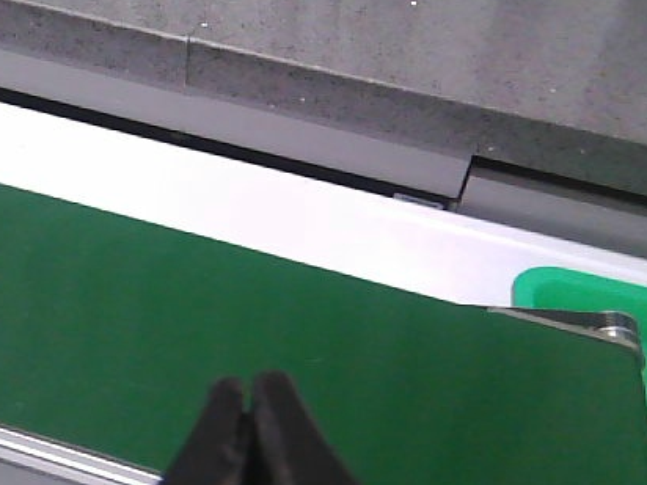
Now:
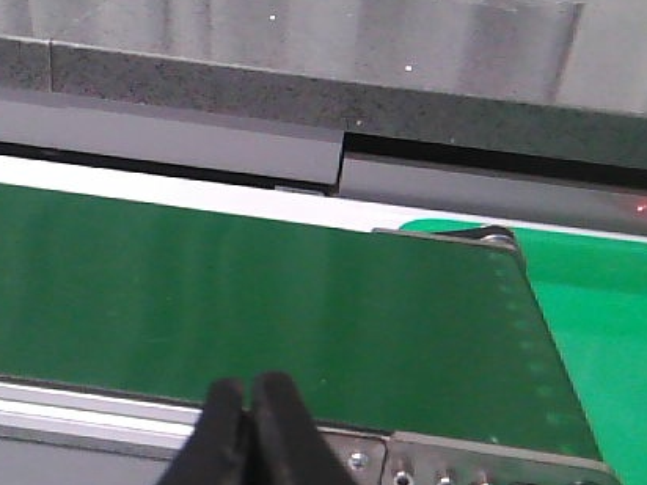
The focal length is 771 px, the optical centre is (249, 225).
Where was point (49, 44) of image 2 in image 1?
[187, 41]
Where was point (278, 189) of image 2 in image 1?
[398, 197]
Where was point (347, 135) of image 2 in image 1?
[475, 158]
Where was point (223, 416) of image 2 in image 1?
on the gripper
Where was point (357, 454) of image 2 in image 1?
out of view
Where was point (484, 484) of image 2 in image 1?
out of view
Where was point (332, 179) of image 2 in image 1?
[454, 193]
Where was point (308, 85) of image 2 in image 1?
[443, 107]
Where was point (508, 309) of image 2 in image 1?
[616, 429]
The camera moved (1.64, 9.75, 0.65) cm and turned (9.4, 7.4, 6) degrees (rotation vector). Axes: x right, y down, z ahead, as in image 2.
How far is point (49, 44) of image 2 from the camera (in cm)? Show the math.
Match in image 1: (187, 41)
Lens distortion: small
Without the rotation = (187, 41) rotated by (-9.4, -7.4, -6) degrees = (76, 181)
Disparity in y = 181 - 44 = 137 px
Pixels from centre = 181 - 225 = -44 px
Depth = (focal length × move down - pixels from centre × move ahead) / disparity = (771 × 9.75 - (-44) × 0.65) / 137 = (7517.25 - (-28.6)) / 137 = 7545.85 / 137 = 55.1 cm
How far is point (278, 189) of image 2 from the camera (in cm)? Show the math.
Match in image 1: (398, 197)
Lens distortion: small
Without the rotation = (398, 197) rotated by (-9.4, -7.4, -6) degrees = (300, 313)
Disparity in y = 313 - 189 = 124 px
Pixels from centre = 313 - 225 = 88 px
Depth = (focal length × move down - pixels from centre × move ahead) / disparity = (771 × 9.75 - 88 × 0.65) / 124 = (7517.25 - 57.2) / 124 = 7460.05 / 124 = 60.2 cm
